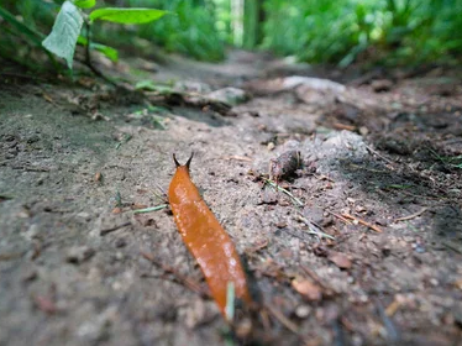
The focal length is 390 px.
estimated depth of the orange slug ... 0.191 metres.
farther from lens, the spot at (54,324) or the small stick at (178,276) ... The small stick at (178,276).
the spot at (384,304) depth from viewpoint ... 0.166 metres.
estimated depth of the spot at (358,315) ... 0.162 metres.
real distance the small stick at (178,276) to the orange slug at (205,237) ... 0.026 metres.
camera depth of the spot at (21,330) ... 0.138 metres.
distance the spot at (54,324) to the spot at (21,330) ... 0.011 metres.
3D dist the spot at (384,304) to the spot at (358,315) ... 0.014 metres.
